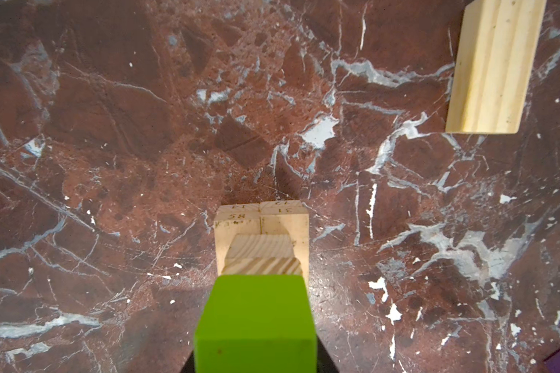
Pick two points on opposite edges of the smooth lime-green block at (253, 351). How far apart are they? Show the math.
Real size ≈ 3.0 cm
Opposite edges: (194, 351), (316, 351)
Apparent size = 316 − 194 = 122 px
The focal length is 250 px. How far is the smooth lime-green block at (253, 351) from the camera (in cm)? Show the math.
Distance from the camera = focal length × real size ÷ apparent size = 250 × 3.0 ÷ 122 = 6.1 cm
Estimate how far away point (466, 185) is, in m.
0.151
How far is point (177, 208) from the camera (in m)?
0.159
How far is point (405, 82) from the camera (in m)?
0.140
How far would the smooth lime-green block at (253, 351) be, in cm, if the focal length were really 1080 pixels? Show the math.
Distance from the camera = focal length × real size ÷ apparent size = 1080 × 3.0 ÷ 122 = 26.6 cm
